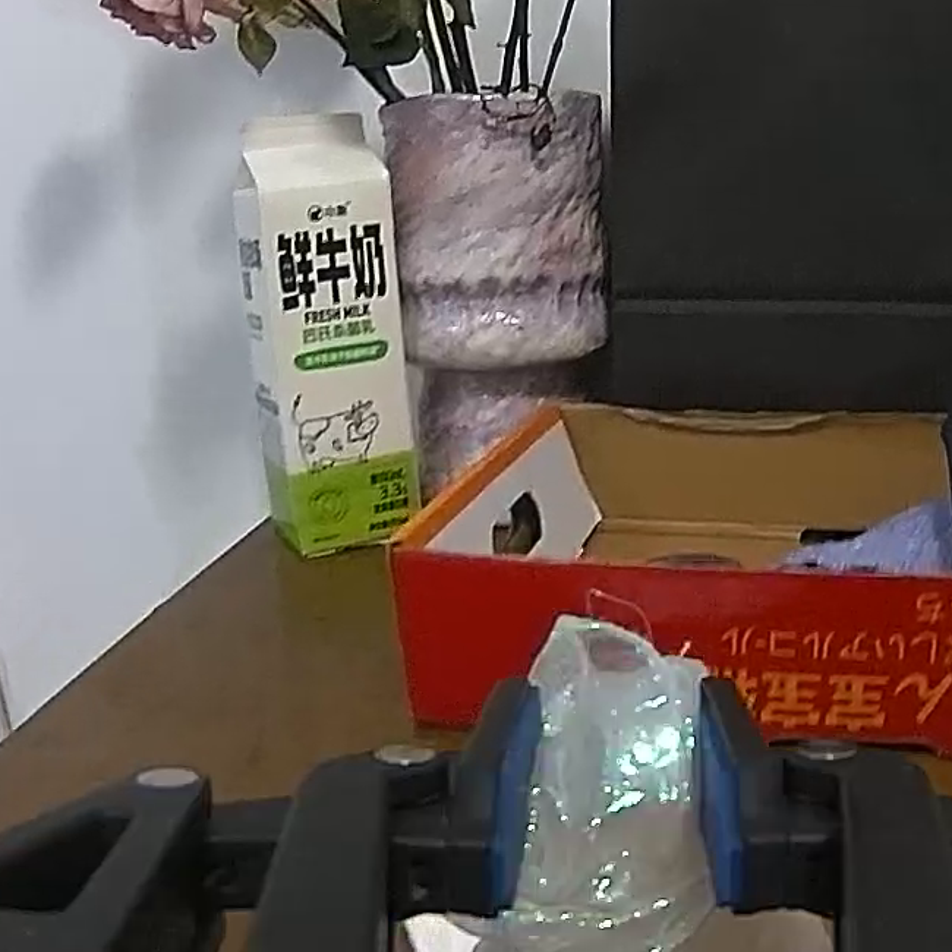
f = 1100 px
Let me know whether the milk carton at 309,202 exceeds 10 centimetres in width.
no

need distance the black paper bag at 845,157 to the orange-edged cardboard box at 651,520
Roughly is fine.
22 centimetres

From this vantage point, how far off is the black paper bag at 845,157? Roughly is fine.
55 centimetres

